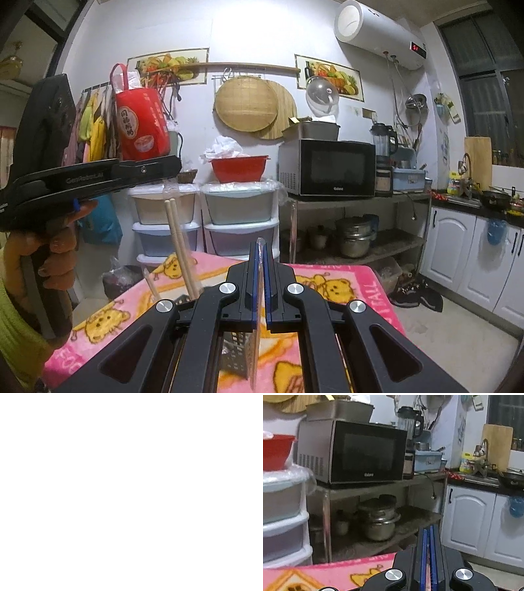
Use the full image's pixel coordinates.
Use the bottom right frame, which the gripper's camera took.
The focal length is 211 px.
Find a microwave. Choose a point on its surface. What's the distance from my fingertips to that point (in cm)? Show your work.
Where the fingertips would meet: pixel (423, 539), depth ≈ 13.1 cm
Microwave: pixel (359, 452), depth ≈ 86.3 cm
Forward = object depth − fingertip depth = 86.3 − 13.1 = 73.2 cm
Right of the fingertips ≈ -27.3 cm
Down from the fingertips ≈ -16.9 cm
Straight-line distance = √(forward² + right² + down²) = √(73.2² + (-27.3)² + (-16.9)²) = 79.9 cm
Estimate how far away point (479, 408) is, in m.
2.125
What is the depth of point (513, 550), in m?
1.581
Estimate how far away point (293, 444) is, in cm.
92.9
